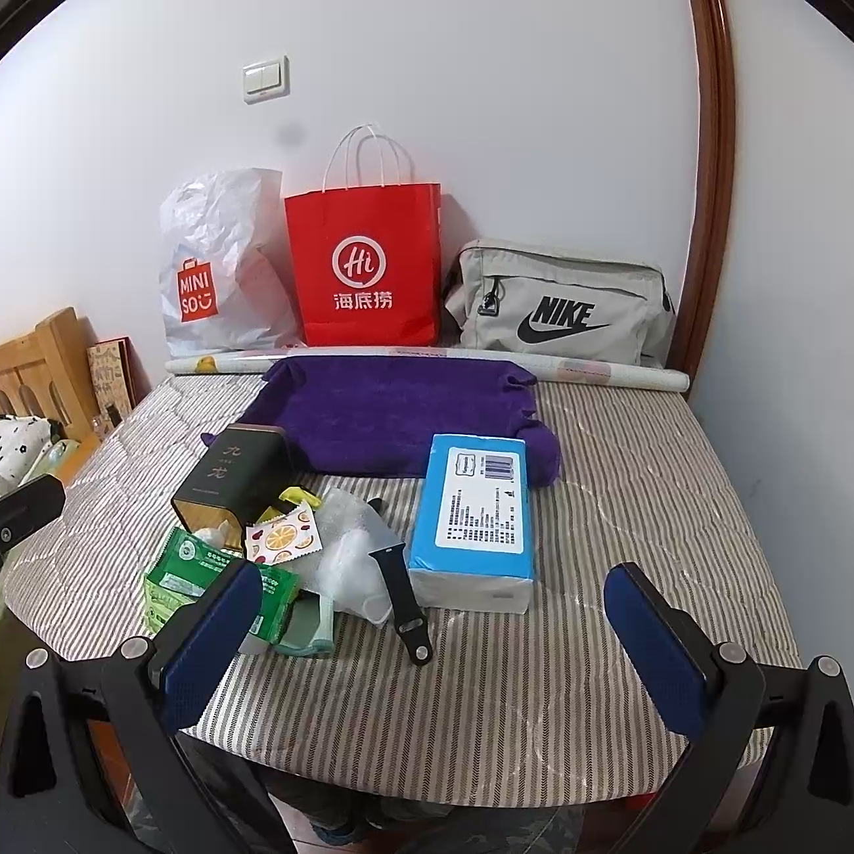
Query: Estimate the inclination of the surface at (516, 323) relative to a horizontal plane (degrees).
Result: 73
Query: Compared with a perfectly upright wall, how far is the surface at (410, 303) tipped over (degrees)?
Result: 1
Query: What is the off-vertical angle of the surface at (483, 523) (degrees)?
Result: 89
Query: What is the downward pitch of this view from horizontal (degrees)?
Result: 36
